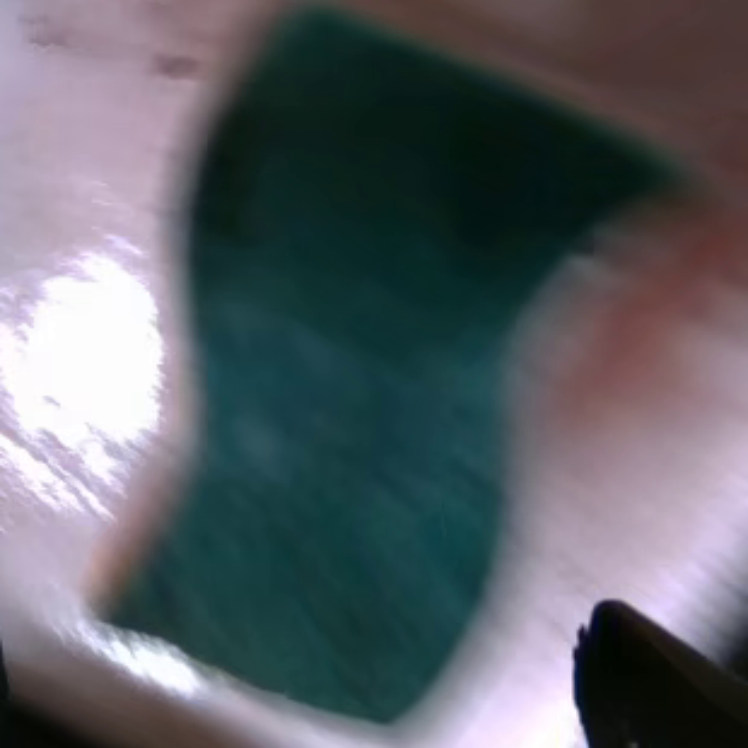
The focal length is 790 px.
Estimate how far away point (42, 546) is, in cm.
16.3
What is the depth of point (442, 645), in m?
0.164
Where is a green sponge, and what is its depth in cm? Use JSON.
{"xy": [372, 411], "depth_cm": 15.0}
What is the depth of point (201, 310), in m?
0.146
